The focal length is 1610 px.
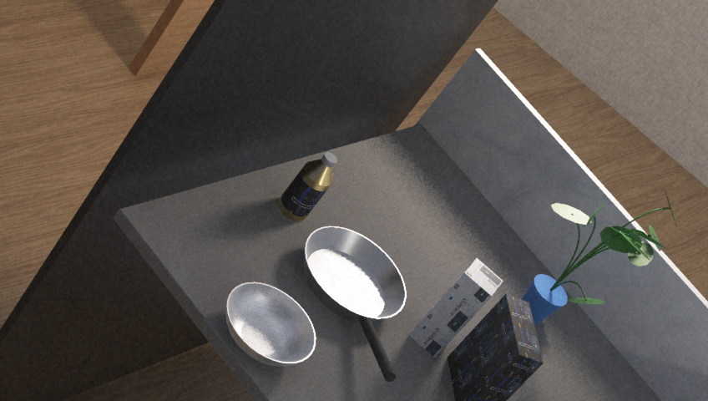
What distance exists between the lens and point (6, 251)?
4.128 meters

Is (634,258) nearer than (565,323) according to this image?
Yes

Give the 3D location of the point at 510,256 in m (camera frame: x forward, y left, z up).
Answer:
(3.685, -0.359, -0.129)

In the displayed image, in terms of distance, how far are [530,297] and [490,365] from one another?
405 millimetres

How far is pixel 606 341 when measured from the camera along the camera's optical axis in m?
3.663

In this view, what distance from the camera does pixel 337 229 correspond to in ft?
10.915

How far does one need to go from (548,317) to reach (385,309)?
491 mm

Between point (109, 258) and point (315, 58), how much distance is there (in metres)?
0.610

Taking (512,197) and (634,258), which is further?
(512,197)

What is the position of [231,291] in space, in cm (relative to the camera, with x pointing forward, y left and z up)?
(299.8, 22.8, -16.9)

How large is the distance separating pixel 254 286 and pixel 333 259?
0.304 meters

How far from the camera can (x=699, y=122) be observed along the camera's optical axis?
6393 millimetres

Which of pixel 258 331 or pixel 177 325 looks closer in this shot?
pixel 258 331

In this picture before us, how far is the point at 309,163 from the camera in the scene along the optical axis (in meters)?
3.290

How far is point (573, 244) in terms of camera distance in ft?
12.070

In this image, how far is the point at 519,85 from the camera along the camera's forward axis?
6218mm

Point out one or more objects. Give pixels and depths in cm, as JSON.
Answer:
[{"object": "bottle", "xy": [307, 188], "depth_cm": 328.3}, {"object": "pan", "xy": [355, 282], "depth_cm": 330.1}]

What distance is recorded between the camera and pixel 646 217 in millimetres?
6053
